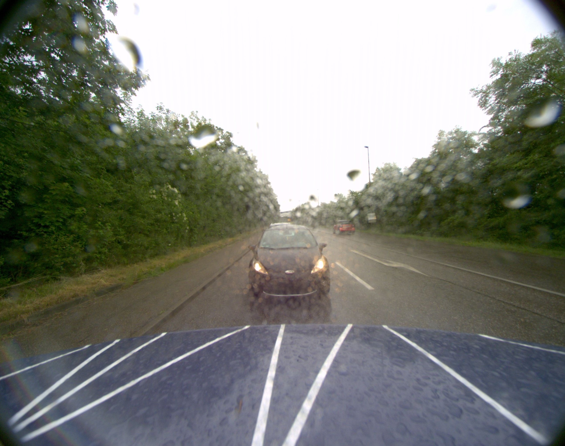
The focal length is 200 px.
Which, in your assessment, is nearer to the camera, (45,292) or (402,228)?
(45,292)

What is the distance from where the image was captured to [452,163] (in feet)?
46.5

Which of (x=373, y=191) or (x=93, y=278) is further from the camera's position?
(x=373, y=191)

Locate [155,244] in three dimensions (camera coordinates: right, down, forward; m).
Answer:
(-5.23, 0.79, 8.09)

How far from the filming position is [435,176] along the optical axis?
49.7 ft

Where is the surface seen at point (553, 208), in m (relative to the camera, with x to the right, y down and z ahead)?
(10.24, -0.64, 7.53)

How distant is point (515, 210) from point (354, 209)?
17554 mm

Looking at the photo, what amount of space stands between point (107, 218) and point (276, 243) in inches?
214

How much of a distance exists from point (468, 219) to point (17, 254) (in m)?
18.7

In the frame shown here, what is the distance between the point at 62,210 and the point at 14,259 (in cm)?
136

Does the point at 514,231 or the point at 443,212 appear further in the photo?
the point at 443,212

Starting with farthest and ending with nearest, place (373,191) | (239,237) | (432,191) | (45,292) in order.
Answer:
(373,191) → (239,237) → (432,191) → (45,292)

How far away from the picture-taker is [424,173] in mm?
16320

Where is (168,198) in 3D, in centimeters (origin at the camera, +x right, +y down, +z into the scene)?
(-580, -133, 997)

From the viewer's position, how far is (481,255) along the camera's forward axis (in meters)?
8.25

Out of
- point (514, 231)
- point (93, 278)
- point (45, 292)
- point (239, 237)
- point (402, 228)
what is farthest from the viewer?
point (239, 237)

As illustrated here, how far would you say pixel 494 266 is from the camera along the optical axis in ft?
20.8

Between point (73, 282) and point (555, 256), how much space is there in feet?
49.7

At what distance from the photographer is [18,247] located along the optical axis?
179 inches

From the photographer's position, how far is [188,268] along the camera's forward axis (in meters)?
8.12

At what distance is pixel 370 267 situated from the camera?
6.86 meters

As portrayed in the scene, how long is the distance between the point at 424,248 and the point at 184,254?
1227cm

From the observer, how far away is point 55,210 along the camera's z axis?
15.6 ft
